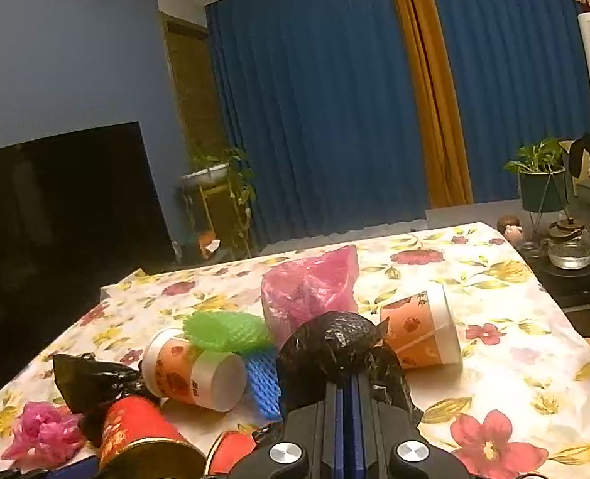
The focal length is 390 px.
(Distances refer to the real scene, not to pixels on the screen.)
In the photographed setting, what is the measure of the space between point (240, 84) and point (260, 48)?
14.17 inches

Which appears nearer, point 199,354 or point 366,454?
point 366,454

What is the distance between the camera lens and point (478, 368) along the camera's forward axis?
27.5cm

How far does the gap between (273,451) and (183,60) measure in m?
3.254

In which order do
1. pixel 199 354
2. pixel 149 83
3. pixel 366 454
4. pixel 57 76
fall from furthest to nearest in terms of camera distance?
pixel 149 83 > pixel 57 76 > pixel 199 354 > pixel 366 454

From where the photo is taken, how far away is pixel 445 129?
9.466 ft

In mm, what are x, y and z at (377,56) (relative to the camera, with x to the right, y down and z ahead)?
(621, -1505, 2876)

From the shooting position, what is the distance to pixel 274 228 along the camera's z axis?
11.484 ft

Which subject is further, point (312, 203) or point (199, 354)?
point (312, 203)

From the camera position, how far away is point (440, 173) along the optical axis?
2.993 metres

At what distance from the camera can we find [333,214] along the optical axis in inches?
131.21

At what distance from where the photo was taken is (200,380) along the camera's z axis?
0.300 metres

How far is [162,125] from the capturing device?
7.848 feet

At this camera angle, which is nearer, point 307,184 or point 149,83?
point 149,83

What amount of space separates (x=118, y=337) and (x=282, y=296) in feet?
1.178

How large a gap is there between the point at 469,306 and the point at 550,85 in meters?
3.138

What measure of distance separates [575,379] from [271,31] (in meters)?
3.424

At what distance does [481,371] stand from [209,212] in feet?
7.275

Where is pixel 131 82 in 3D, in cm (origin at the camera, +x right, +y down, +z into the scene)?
(-101.1, -96.9, 209.4)

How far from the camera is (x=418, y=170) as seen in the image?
3.049 metres

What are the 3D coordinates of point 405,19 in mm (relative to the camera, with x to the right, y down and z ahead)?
(827, -1825, 2715)

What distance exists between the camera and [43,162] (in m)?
1.291

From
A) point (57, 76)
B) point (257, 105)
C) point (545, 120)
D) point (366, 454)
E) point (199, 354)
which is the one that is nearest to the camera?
point (366, 454)
